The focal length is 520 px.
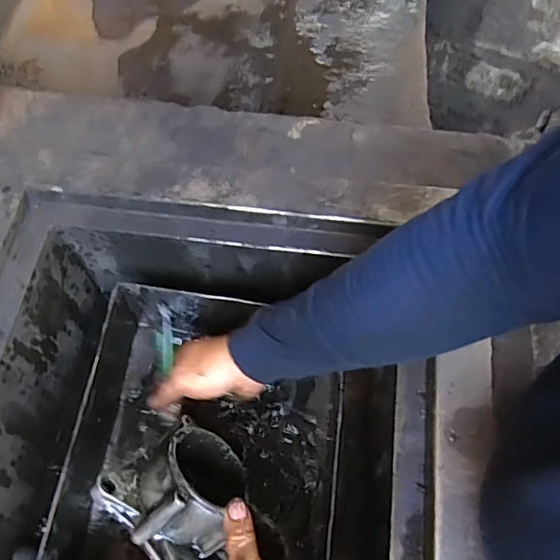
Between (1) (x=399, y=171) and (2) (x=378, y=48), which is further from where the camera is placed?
(2) (x=378, y=48)

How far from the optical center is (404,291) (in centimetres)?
38.8

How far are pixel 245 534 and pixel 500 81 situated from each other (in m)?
1.500

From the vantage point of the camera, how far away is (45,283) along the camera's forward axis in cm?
55.9

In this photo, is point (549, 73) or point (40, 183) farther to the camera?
point (549, 73)

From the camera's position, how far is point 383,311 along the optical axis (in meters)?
0.403

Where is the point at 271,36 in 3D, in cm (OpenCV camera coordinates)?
(-1.6, -38.3, 83.4)

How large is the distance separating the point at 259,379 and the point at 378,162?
0.854 ft

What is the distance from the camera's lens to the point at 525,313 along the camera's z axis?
362mm

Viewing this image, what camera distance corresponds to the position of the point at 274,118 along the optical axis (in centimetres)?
58.2

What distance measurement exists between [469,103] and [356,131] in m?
1.246

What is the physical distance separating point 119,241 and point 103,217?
0.111 ft

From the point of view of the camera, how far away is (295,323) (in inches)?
17.57

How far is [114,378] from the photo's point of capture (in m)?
0.621

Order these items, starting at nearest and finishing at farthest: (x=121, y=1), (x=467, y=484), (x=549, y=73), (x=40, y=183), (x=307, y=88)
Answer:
(x=467, y=484), (x=40, y=183), (x=307, y=88), (x=121, y=1), (x=549, y=73)

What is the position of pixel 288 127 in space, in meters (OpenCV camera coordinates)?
(0.007, -0.167, 0.580)

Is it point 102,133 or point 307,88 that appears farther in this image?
point 307,88

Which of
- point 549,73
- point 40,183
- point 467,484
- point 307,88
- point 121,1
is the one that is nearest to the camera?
point 467,484

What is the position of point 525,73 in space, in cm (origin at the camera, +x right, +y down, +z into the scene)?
(66.0, -55.6, 148.1)

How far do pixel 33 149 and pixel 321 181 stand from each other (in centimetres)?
32.1

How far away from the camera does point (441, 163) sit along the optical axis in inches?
22.15

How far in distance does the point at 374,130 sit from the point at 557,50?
1.090 metres

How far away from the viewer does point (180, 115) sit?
575 millimetres
